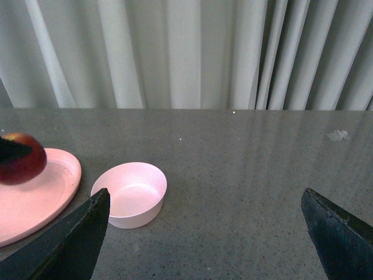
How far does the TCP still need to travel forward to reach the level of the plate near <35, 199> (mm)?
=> About 227 mm
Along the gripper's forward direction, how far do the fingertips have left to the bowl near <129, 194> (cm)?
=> About 23.8 cm
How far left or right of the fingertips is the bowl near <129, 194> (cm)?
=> Left 11.1 cm
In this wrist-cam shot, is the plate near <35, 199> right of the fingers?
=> No
